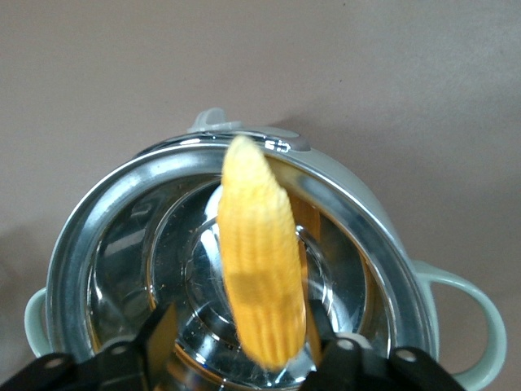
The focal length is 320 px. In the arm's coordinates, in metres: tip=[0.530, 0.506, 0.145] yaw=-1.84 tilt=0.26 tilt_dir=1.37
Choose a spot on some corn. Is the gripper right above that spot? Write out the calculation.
Corn: pixel (259, 243)
Going straight down, the gripper lands at: (245, 306)
Gap right in the picture ~ 0.011 m
Gap up in the picture ~ 0.037 m
Picture right, in the arm's axes = (cos(yaw), sin(yaw)) = (cos(-1.84), sin(-1.84)) = (-0.266, -0.964)
Picture up, in the arm's axes = (-sin(yaw), cos(yaw)) = (0.964, -0.266)
Move = gap right * picture right + gap up * picture up = 0.011 * (-0.266, -0.964) + 0.037 * (0.964, -0.266) = (0.033, -0.020) m
New position = tip + move = (0.530, 0.506) + (0.033, -0.020) = (0.563, 0.486) m
Length of the move = sqrt(0.033**2 + (-0.020)**2) = 0.039 m
Lined up (within 0.02 m)? 0.039 >= 0.02, so no
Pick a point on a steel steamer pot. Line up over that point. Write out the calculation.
Steel steamer pot: pixel (136, 248)
Going straight down, the gripper lands at: (245, 306)
Gap right in the picture ~ -0.089 m
Gap up in the picture ~ 0.018 m
Picture right, in the arm's axes = (cos(yaw), sin(yaw)) = (cos(-1.84), sin(-1.84)) = (-0.266, -0.964)
Picture up, in the arm's axes = (-sin(yaw), cos(yaw)) = (0.964, -0.266)
Move = gap right * picture right + gap up * picture up = -0.089 * (-0.266, -0.964) + 0.018 * (0.964, -0.266) = (0.041, 0.081) m
New position = tip + move = (0.530, 0.506) + (0.041, 0.081) = (0.571, 0.587) m
Length of the move = sqrt(0.041**2 + 0.081**2) = 0.091 m
Lined up before moving (within 0.02 m)? 0.091 >= 0.02, so no
